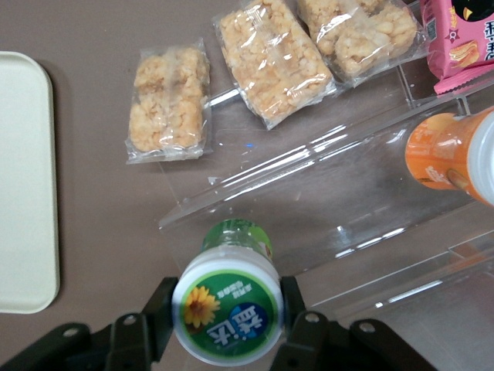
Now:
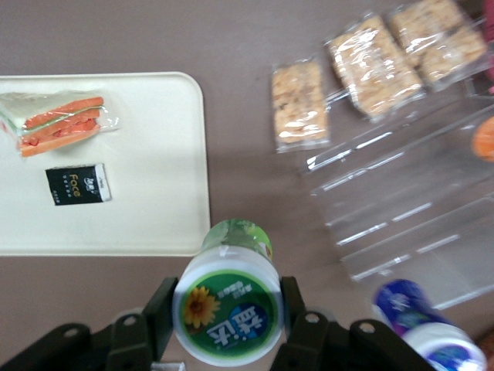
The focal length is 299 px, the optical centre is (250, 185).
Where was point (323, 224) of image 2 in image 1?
hidden
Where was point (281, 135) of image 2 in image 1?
[133, 139]
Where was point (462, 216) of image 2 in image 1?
[416, 277]
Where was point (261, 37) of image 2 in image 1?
[133, 16]
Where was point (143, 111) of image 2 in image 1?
out of view
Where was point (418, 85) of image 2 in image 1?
[324, 75]
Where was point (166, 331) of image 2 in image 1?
on the gripper
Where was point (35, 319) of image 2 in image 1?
out of view
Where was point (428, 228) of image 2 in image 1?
[368, 292]
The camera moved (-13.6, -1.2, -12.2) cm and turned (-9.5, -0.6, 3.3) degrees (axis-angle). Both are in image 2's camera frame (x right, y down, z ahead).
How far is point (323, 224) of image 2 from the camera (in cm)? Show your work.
In image 1: hidden, so can't triangulate
Estimated depth: about 44.8 cm
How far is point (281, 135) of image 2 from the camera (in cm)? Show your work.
In image 1: (133, 139)
Lens distortion: small
Corrected for the turn = (133, 139) rotated by (9.5, 0.6, -3.3) degrees = (128, 94)
Shift in x = 128 - 281 = -153 px
Pixels from centre = 128 - 250 = -122 px
Depth = (focal length * move right - pixels from centre * move ahead) / shift = (299 * (-13.6) - (-122) * (-12.2)) / (-153) = (-4066.4 - 1488.4) / (-153) = -5554.8 / (-153) = 36.3 cm
